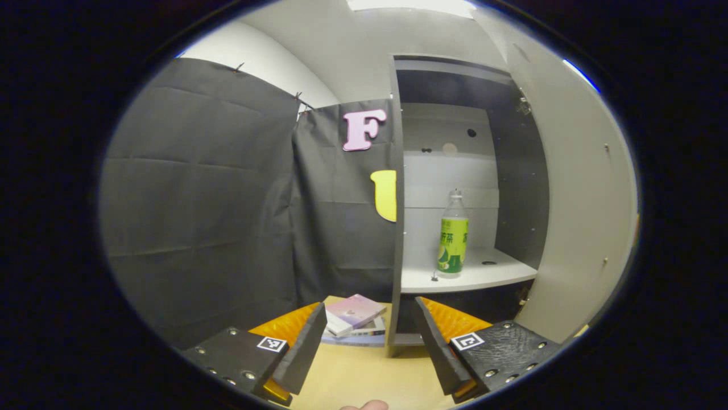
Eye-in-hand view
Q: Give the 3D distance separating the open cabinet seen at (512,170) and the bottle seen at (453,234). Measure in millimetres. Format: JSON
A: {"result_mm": 355}
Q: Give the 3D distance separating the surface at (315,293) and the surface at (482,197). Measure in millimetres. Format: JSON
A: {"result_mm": 1051}
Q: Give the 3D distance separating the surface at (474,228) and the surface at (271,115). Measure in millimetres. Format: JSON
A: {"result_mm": 1261}
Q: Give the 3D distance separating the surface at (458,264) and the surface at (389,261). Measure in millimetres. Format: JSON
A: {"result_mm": 599}
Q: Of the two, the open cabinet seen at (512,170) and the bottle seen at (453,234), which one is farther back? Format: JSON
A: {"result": "open cabinet"}
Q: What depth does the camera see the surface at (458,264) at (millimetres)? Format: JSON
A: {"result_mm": 356}
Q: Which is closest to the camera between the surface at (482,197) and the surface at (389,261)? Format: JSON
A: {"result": "surface at (482,197)"}
